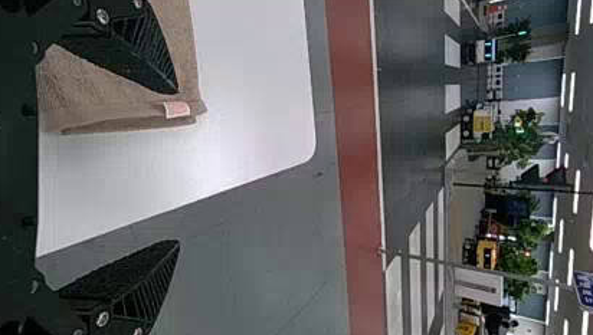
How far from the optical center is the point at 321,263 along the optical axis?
7.364 ft

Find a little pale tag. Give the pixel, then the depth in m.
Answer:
(177,108), 0.316 m

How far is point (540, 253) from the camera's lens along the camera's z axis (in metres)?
11.298

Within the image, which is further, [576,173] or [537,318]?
[537,318]

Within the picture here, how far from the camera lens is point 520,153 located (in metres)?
7.467

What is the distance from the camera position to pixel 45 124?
249mm

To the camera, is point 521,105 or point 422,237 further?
point 521,105

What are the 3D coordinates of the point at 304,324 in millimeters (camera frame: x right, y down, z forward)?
(52, 1052, 2092)

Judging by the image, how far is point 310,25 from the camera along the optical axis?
79.10 inches

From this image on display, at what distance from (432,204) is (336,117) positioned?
146.92 inches

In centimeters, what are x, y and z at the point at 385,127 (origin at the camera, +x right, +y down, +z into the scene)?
(92.1, -42.1, 324.5)

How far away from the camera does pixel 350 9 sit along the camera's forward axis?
2484mm

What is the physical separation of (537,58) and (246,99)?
15.154 meters

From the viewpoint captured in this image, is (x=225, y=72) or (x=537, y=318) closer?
(x=225, y=72)

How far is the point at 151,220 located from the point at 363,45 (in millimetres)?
2302

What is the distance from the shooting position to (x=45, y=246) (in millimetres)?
254

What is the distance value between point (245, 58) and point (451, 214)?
7188 millimetres

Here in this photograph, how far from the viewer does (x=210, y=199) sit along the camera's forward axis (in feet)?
4.599
